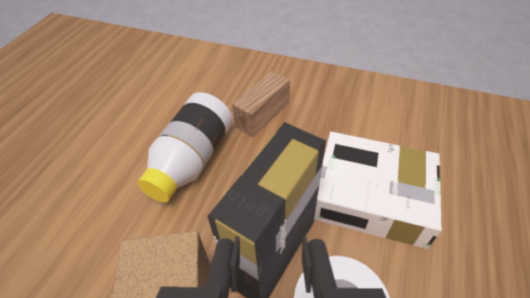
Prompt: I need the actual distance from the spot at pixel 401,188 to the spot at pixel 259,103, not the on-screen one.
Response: about 150 millimeters

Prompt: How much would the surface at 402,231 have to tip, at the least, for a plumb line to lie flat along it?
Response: about 0°

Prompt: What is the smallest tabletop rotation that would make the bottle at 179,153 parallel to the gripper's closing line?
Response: about 68°

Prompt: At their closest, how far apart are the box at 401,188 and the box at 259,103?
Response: about 70 millimeters

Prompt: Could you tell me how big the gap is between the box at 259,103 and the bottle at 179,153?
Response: about 7 millimeters

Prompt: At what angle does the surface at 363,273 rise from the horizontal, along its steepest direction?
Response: about 0°

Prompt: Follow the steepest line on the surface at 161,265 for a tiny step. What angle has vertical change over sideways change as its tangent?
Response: about 0°

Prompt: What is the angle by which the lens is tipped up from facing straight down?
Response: about 39°

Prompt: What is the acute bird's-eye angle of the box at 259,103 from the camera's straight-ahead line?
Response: about 41°

